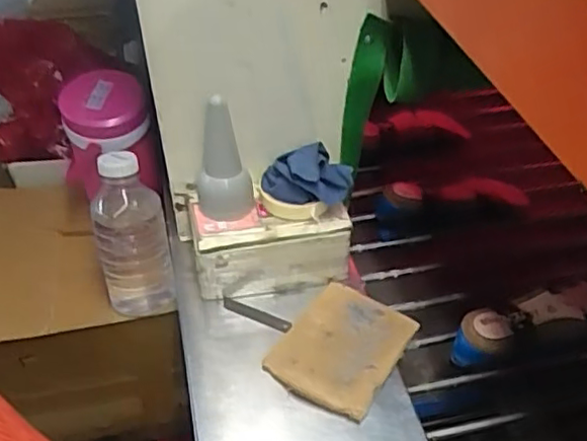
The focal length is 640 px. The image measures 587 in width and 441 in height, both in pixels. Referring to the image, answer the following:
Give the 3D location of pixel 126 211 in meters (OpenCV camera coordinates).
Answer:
(-0.220, -0.011, 0.847)

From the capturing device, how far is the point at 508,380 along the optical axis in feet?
2.81

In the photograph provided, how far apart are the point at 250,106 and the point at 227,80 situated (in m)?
0.05

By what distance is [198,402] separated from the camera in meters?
0.70

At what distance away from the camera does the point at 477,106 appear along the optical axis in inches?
47.30

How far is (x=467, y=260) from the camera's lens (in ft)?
3.32

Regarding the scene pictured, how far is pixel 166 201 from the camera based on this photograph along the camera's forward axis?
0.89m

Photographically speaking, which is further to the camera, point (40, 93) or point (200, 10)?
point (40, 93)

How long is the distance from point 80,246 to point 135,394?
0.833 feet

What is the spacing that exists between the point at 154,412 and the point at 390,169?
0.58m

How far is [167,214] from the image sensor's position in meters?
0.91

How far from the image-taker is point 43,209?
43.20 inches

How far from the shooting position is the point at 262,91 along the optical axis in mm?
815

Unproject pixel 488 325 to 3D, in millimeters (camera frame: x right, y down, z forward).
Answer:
(236, 128, 755)

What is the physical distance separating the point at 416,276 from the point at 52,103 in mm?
661

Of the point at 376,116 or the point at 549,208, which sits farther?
the point at 376,116

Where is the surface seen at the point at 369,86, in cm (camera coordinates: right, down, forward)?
(9.6, -16.7, 80.5)

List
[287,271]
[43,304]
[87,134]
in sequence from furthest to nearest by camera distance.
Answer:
1. [43,304]
2. [87,134]
3. [287,271]

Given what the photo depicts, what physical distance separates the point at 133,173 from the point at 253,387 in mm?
314

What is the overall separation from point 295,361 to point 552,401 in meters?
0.36

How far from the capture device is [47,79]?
1.07 meters

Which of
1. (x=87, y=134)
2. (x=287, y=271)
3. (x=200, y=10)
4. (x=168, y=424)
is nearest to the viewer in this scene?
(x=200, y=10)

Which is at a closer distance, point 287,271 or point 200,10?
point 200,10
